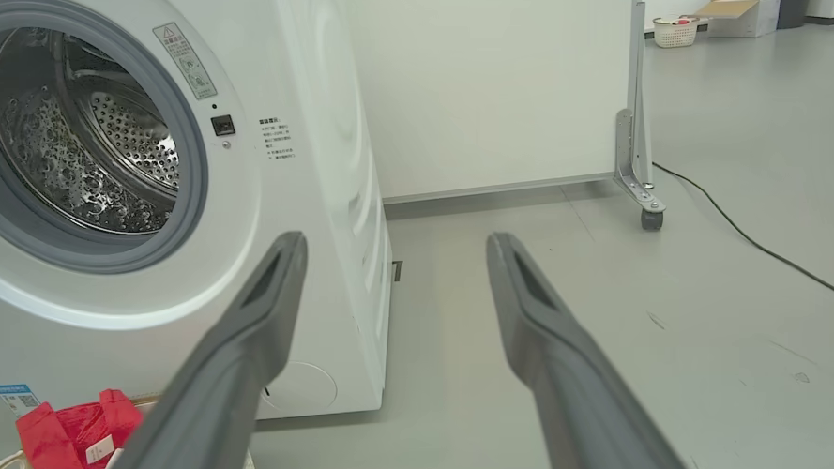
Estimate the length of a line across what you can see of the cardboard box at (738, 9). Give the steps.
Actual size ≈ 39.7 cm
Opposite edges: (706, 4), (777, 17)
Apparent size = sqrt((777 - 706)^2 + (17 - 4)^2) = 72 px
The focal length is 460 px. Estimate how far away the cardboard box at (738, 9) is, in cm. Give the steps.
Depth = focal length * actual size / apparent size = 460 * 39.7 / 72 = 253.6 cm
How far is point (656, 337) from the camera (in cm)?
71.8
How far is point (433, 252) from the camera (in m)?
1.060
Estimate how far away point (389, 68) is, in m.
1.020
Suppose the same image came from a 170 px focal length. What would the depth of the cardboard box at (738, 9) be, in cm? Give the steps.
Depth = focal length * actual size / apparent size = 170 * 39.7 / 72 = 93.7 cm
